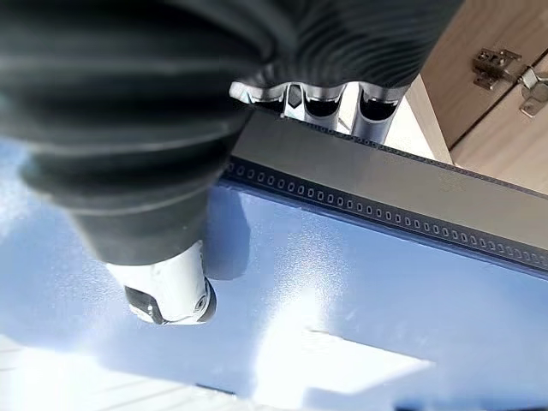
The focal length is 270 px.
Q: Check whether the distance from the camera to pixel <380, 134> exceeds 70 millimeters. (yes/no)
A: Yes.
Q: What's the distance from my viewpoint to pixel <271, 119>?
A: About 106 millimeters.
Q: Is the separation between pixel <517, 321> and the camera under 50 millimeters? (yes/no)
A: No.
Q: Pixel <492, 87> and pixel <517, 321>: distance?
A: About 348 millimeters.
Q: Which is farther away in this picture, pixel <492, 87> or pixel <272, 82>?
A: Pixel <492, 87>.
